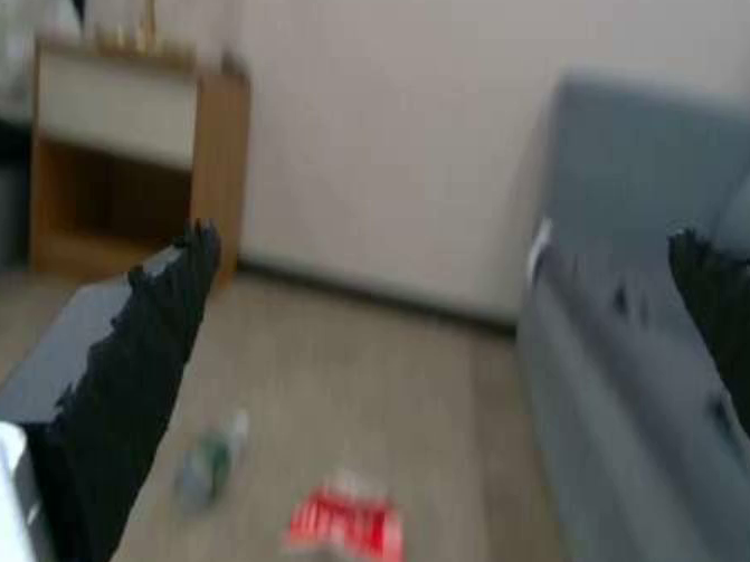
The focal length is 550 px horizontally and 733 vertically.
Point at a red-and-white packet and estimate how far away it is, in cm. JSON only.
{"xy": [348, 520], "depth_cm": 76.5}
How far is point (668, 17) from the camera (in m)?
1.425
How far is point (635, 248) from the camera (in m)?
1.259
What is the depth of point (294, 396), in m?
1.097
